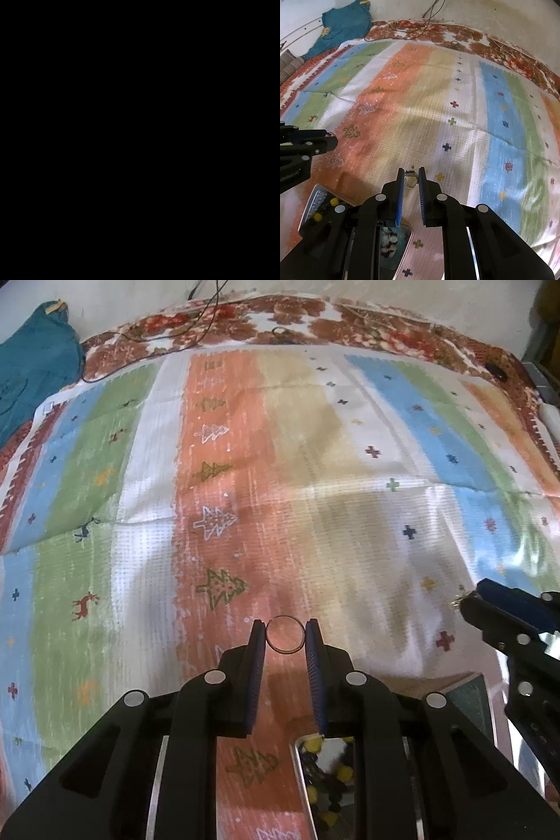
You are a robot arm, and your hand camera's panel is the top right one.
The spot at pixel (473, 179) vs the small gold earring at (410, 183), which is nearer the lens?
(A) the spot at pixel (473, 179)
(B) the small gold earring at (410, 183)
B
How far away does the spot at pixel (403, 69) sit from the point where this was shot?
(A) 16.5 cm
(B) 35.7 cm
B
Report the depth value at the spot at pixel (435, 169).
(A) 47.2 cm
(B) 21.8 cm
B
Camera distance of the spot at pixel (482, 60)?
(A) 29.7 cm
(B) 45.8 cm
B
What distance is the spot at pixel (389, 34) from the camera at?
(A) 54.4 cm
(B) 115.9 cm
A
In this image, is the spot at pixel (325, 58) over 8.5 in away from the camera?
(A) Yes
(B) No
A
